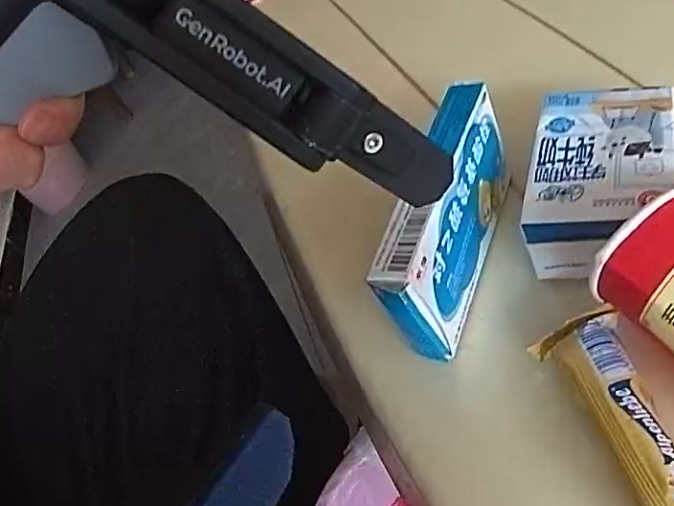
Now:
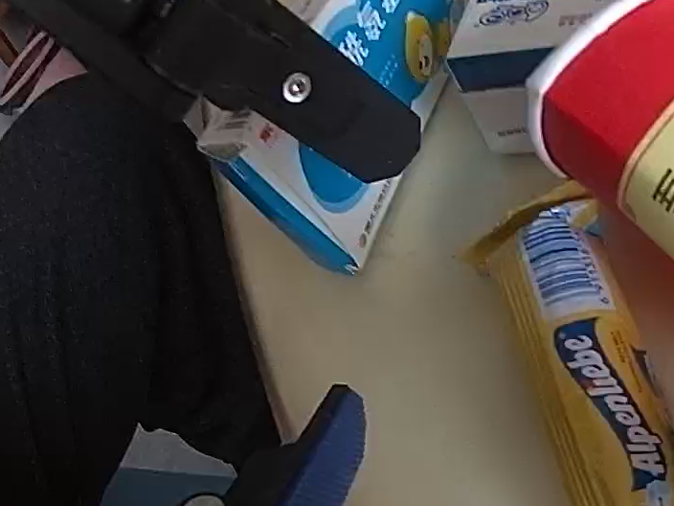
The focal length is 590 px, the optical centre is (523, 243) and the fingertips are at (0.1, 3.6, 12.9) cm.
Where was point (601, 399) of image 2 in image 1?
[640, 420]
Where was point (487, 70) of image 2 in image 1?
[546, 232]
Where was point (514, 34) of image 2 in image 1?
[564, 210]
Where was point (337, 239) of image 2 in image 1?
[445, 339]
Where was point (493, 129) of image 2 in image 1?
[542, 265]
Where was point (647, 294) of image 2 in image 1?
[654, 365]
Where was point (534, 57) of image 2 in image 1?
[581, 230]
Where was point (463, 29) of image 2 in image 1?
[527, 201]
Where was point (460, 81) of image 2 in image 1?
[526, 236]
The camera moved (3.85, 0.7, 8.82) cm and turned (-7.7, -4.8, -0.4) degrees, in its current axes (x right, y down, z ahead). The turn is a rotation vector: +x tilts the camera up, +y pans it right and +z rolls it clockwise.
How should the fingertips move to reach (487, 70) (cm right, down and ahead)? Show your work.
Match in image 1: (546, 232)
Lens distortion: small
Corrected for the turn = (546, 232) rotated by (7.7, 4.8, 0.4) degrees = (597, 152)
Parallax in x = 597 − 487 = 110 px
Pixels from centre = 597 − 523 = 74 px
Depth = (focal length × move right − pixels from centre × move ahead) ÷ parallax = (590 × 3.85 − 74 × 8.82) ÷ 110 = (2271.5 − 652.68) ÷ 110 = 1618.82 ÷ 110 = 14.7 cm
Right of the camera = (x − centre x) × depth ÷ focal length = (487 − 523) × 14.7 ÷ 590 = -0.9 cm
Down from the camera = (y − centre y) × depth ÷ focal length = (70 − 243) × 14.7 ÷ 590 = -4.3 cm
Offset = (right, down, depth) − fingertips = (-0.9, -4.3, 14.7) − (0.1, 3.6, 12.9) = (-1.0, -7.9, 1.8) cm
Between the fingers? no
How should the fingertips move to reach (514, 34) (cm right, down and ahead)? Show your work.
Match in image 1: (564, 210)
Lens distortion: small
Corrected for the turn = (564, 210) rotated by (7.7, 4.8, 0.4) degrees = (616, 129)
Parallax in x = 616 − 514 = 102 px
Pixels from centre = 616 − 523 = 93 px
Depth = (focal length × move right − pixels from centre × move ahead) ÷ parallax = (590 × 3.85 − 93 × 8.82) ÷ 102 = (2271.5 − 820.26) ÷ 102 = 1451.24 ÷ 102 = 14.2 cm
Right of the camera ≈ -0.2 cm
Down from the camera ≈ -5.3 cm
Offset = (right, down, depth) − fingertips = (-0.2, -5.3, 14.2) − (0.1, 3.6, 12.9) = (-0.3, -8.9, 1.3) cm
Between the fingers? no
